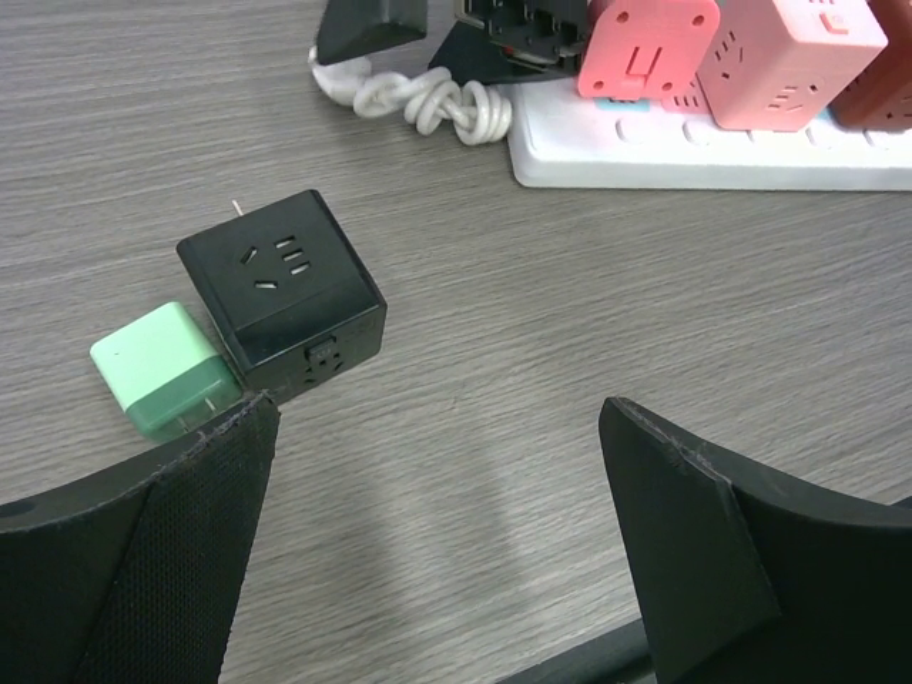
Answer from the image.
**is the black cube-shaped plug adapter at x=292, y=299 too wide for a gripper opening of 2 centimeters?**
yes

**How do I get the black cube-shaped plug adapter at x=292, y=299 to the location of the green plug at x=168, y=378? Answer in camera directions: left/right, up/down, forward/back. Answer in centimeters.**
5.3 left, 3.0 down, 1.3 forward

